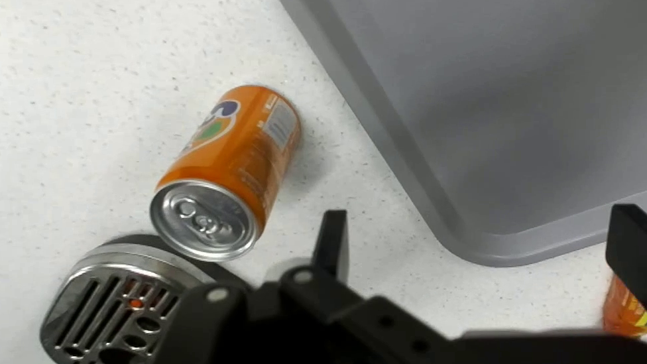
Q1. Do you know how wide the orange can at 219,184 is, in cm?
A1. Just about 5.4 cm.

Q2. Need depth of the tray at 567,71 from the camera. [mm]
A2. Somewhere near 290 mm.

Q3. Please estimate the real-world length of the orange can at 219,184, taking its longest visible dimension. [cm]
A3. Maybe 10.9 cm.

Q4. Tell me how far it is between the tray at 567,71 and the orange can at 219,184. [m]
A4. That's roughly 0.207 m.

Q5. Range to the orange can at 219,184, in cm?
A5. 22.9 cm or so.

